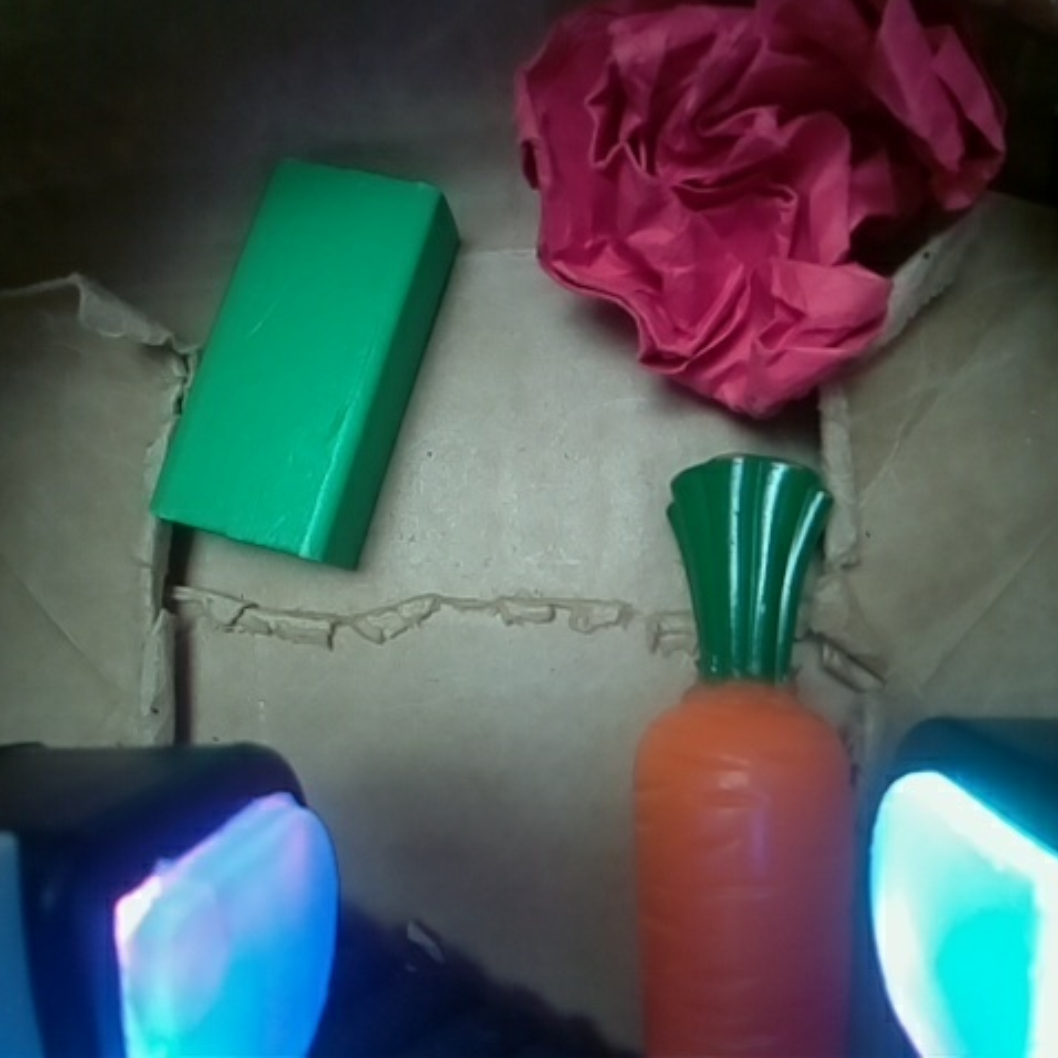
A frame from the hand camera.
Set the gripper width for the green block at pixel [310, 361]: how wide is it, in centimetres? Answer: 3.1 centimetres
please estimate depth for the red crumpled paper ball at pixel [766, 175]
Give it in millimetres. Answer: 92 millimetres
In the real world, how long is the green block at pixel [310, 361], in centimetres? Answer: 6.0 centimetres
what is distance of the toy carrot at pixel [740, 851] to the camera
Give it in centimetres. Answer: 8.5 centimetres
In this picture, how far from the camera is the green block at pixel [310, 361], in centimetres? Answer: 10.8 centimetres
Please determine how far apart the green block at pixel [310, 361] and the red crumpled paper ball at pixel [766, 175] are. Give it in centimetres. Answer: 6.9 centimetres
